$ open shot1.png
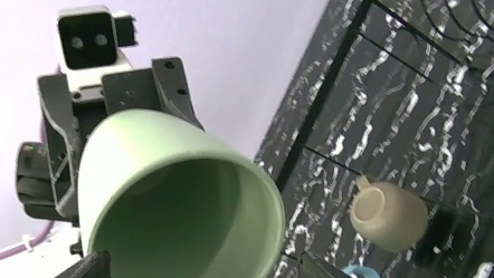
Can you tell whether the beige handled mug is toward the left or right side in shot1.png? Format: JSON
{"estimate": "right"}
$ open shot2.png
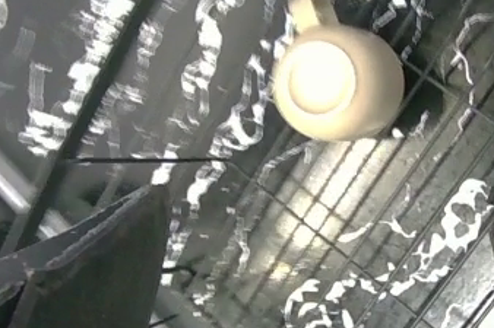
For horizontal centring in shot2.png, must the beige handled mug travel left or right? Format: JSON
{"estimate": "left"}
